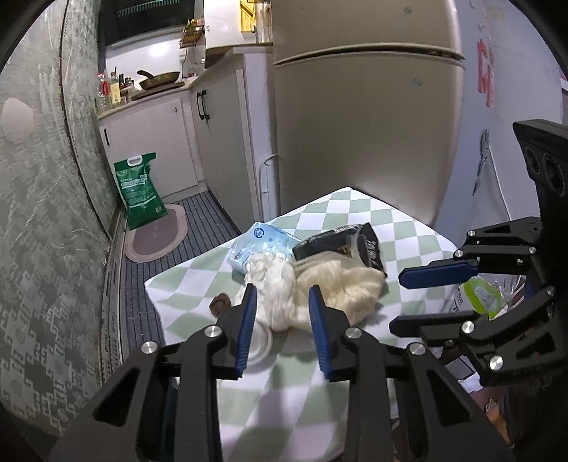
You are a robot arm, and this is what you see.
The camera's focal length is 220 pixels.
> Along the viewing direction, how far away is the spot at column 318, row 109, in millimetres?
337 millimetres
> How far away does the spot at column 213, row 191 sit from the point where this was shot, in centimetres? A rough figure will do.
118 centimetres
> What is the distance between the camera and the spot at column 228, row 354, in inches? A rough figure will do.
3 inches
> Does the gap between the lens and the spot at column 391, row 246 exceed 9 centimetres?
Yep
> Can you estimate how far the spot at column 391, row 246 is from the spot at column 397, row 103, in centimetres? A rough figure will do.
18 centimetres
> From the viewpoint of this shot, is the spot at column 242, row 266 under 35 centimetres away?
Yep
